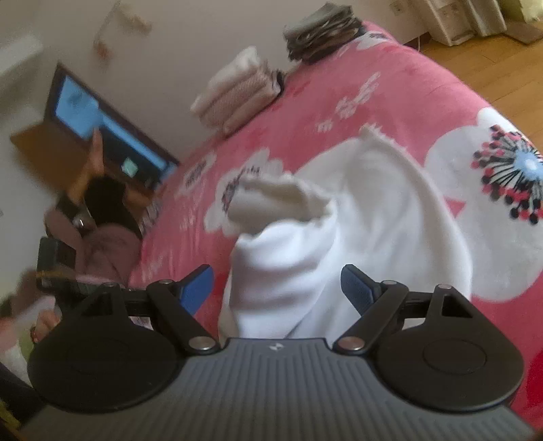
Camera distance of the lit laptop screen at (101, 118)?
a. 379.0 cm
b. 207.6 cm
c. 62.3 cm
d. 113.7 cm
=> b.
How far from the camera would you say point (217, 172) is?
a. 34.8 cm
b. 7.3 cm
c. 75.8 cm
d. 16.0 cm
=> c.
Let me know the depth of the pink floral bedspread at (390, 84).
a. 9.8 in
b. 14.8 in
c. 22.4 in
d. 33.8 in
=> b.
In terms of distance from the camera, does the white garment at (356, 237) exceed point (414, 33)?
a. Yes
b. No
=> b.
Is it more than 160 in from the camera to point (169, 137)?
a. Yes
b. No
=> b.
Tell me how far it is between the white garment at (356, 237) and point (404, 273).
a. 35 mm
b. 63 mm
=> b.
